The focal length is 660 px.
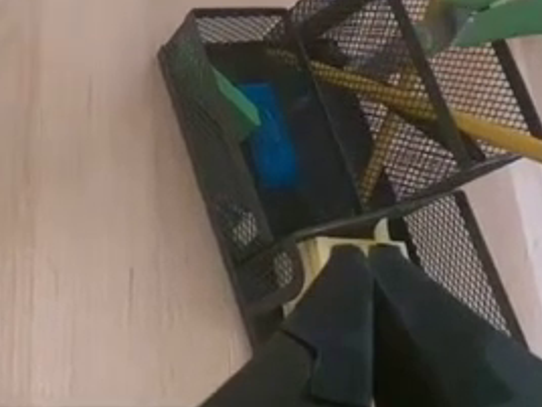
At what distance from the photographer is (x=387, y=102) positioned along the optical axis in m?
0.262

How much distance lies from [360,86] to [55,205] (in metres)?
0.129

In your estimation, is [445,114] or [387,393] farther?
[445,114]

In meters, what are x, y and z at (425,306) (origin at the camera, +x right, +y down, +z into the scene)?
(0.019, 0.012, 0.079)

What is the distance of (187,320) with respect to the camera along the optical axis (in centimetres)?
26.3

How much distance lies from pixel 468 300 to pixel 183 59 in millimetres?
172

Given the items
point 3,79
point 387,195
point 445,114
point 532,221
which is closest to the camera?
point 445,114

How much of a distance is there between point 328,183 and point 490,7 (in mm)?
102

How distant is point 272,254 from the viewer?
0.839 feet

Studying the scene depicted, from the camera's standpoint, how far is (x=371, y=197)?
0.935 ft

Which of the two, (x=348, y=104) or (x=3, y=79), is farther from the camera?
(x=348, y=104)

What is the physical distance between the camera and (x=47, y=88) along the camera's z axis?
26.4cm

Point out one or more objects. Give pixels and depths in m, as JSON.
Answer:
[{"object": "pencil", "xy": [474, 124], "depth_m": 0.228}, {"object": "blue block", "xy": [272, 146], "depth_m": 0.304}]

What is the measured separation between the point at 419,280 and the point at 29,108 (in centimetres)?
21.0

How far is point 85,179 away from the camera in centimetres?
26.0

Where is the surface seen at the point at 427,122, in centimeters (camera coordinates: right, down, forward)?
(6.0, -3.1, 24.5)

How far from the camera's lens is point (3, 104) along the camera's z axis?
0.829 ft

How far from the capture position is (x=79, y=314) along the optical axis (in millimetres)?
242
